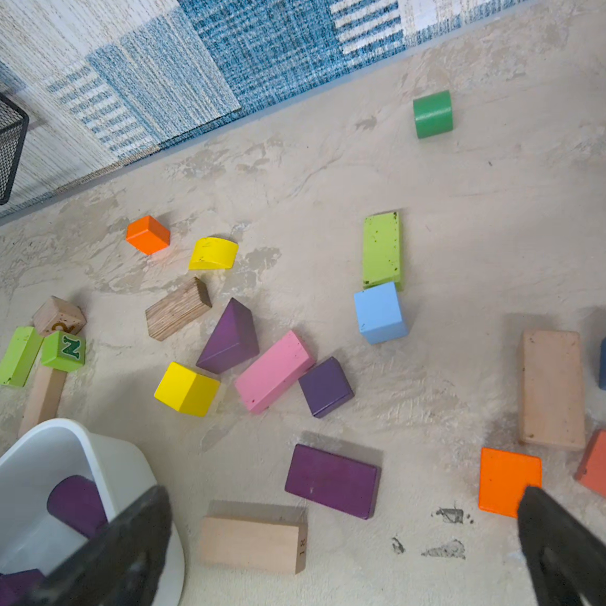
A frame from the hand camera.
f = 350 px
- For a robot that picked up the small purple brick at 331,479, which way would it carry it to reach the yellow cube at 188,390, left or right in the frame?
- Left.
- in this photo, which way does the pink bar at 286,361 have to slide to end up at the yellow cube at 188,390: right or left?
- Left.
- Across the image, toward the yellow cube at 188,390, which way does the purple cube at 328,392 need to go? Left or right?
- Left.
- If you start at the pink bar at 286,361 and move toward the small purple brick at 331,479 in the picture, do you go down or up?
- Down.
